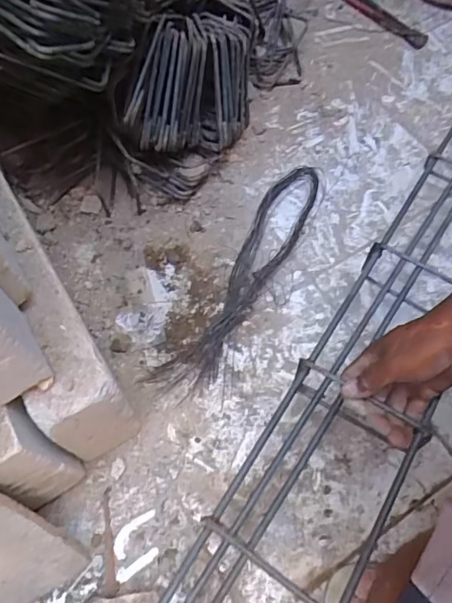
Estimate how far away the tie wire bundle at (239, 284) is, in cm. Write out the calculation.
Edges: (314, 168), (170, 388)
Actual size ≈ 36.9 cm
Size in the image = sqrt((314 - 170)^2 + (388 - 168)^2) = 263 px
Focal length ≈ 500 px
Distance = focal length * actual size / size in the image = 500 * 36.9 / 263 = 70.2 cm
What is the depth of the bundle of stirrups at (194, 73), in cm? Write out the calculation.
Edges: (175, 13), (175, 151)
Actual size ≈ 19.6 cm
Size in the image = 151 - 13 = 138 px
Distance = focal length * actual size / size in the image = 500 * 19.6 / 138 = 71.0 cm
